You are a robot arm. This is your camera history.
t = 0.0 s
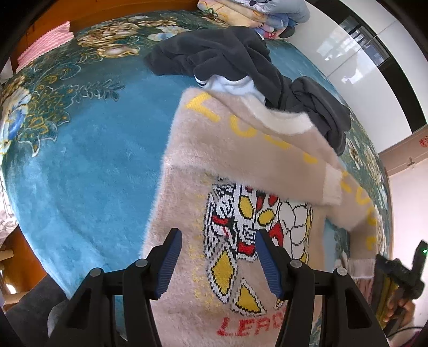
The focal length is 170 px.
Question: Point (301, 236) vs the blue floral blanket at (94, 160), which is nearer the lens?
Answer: blue floral blanket at (94, 160)

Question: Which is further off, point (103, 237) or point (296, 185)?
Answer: point (296, 185)

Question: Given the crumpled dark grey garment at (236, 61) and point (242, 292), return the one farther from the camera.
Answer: crumpled dark grey garment at (236, 61)

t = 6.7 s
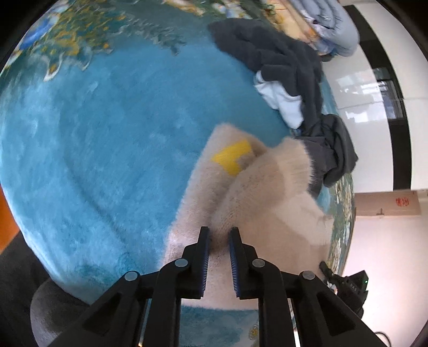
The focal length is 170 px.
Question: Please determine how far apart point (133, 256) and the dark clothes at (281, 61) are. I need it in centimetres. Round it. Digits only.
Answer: 33

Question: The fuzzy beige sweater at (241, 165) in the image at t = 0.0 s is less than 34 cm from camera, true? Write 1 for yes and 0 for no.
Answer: 1

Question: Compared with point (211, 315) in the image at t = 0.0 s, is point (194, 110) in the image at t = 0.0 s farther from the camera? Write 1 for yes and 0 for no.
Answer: 1

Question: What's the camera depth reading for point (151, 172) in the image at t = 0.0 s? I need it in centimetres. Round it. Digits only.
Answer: 20

